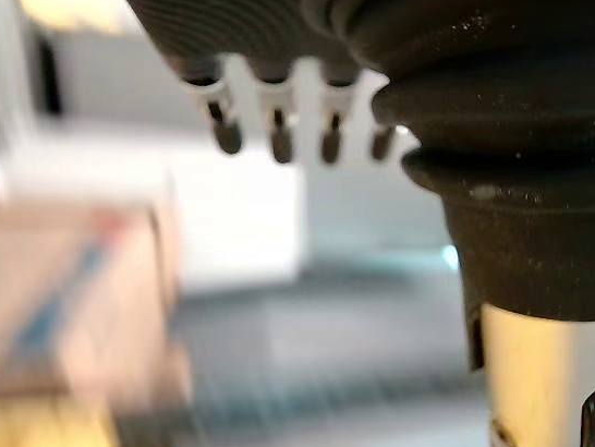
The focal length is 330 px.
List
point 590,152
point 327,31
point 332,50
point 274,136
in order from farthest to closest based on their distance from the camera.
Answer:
1. point 274,136
2. point 332,50
3. point 327,31
4. point 590,152

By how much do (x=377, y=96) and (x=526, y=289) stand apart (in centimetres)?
4.8

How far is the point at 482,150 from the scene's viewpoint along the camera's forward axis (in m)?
0.057

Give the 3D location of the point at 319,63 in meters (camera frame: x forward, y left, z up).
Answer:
(0.115, -0.008, 0.055)

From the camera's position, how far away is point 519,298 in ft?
0.207

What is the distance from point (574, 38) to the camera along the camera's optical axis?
4.5 centimetres

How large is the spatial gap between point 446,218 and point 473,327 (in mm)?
28

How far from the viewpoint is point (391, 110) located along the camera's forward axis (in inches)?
2.67

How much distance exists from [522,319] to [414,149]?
0.132 feet

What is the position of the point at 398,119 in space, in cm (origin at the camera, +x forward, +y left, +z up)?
(6.8, -2.1, 2.1)

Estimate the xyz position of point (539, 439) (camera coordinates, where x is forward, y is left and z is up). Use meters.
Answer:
(0.066, -0.049, -0.043)

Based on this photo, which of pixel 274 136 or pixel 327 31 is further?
pixel 274 136

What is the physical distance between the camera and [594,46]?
4.5 cm

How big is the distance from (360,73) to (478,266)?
92mm

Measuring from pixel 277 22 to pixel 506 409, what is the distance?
0.103 m

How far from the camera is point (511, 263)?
0.061 m

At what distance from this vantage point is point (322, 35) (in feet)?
0.277

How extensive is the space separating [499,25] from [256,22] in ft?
0.188

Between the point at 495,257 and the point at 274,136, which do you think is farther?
the point at 274,136

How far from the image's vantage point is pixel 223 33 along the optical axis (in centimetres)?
8.9

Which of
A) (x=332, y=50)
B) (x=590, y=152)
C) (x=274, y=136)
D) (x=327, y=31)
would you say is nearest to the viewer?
(x=590, y=152)

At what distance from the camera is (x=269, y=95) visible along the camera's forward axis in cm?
15.0
